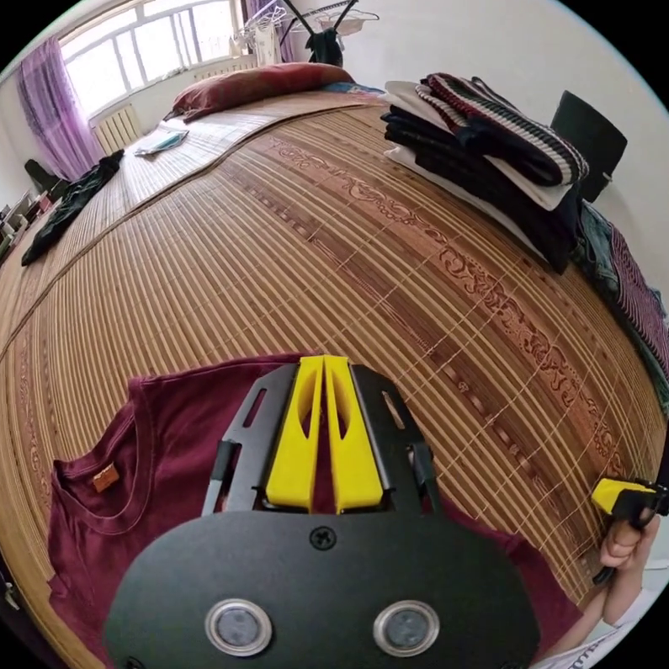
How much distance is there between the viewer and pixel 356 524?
0.04 metres

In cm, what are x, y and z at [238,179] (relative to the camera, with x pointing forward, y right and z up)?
(37.5, -17.5, 29.6)

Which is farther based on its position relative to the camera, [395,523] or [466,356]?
[466,356]

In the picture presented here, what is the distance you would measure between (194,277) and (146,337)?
0.10 m

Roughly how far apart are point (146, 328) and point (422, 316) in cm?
33.6

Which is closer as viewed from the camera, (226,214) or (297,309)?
(297,309)

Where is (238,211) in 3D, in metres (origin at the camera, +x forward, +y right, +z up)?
(0.338, -0.151, 0.202)

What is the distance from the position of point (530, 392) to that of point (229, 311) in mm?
358

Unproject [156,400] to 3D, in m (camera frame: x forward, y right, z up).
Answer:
(0.198, -0.187, -0.066)

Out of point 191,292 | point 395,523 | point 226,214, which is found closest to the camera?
point 395,523

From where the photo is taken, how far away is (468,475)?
193mm

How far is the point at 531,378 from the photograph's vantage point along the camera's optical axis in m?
0.21

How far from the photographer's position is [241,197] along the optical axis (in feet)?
1.17

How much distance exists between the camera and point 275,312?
26.3 centimetres

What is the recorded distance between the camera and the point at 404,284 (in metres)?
0.27

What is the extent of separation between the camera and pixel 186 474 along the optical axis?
0.580 ft

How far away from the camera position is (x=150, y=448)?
18.1 cm

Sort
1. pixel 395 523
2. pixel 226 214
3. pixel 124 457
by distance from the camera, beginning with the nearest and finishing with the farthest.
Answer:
pixel 395 523 < pixel 124 457 < pixel 226 214

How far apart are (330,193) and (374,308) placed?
0.20 metres

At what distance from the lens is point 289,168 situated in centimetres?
35.7

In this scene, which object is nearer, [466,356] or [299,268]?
[466,356]

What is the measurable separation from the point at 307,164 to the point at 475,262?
31.3 centimetres
